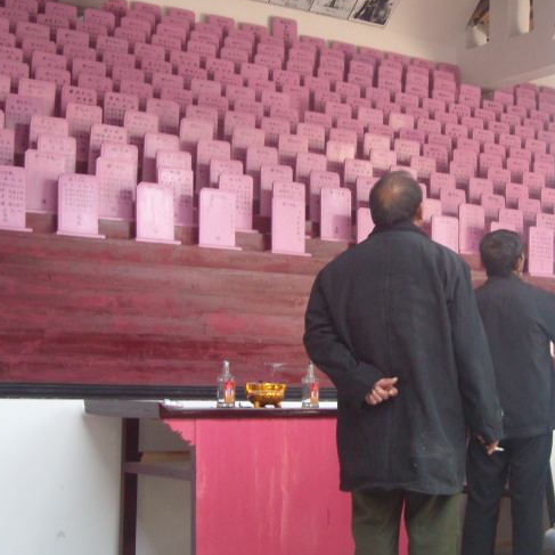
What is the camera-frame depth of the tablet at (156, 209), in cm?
660.1
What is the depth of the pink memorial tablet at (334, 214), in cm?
634.6
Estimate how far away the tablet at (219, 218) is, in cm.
684.6
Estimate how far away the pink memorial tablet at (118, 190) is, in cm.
662.4
